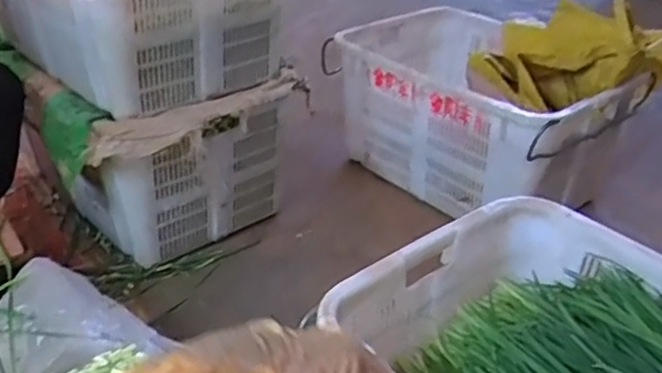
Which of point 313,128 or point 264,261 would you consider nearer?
point 264,261

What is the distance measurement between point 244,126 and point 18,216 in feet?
2.06

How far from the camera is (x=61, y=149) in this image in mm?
1274

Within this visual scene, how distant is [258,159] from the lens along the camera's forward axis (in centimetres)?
142.4

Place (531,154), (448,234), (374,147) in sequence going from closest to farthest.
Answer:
(448,234) → (531,154) → (374,147)

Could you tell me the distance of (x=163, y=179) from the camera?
1.28m

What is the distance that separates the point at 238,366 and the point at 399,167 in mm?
1438

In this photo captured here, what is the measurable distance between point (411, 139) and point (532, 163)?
352 mm

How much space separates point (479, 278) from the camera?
1014mm

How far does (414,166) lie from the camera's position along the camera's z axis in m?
1.59

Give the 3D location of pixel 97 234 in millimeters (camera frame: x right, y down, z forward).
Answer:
(-535, 109, 1472)

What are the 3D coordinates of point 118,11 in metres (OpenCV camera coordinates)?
(-0.355, -0.293, 1.079)

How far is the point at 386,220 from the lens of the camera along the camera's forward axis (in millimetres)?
1544

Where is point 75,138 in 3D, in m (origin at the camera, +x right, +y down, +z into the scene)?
(-0.478, -0.089, 1.204)

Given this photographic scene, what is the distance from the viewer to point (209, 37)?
1.22m

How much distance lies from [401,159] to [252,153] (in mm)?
410

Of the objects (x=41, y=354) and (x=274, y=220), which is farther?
(x=274, y=220)

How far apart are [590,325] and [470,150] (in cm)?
62.6

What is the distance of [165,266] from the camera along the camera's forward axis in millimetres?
1394

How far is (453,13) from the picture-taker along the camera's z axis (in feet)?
6.12

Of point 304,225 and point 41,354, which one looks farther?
point 304,225

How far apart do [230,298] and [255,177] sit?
0.895ft

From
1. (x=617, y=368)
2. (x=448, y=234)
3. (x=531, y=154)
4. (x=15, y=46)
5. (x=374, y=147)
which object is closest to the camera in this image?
(x=617, y=368)
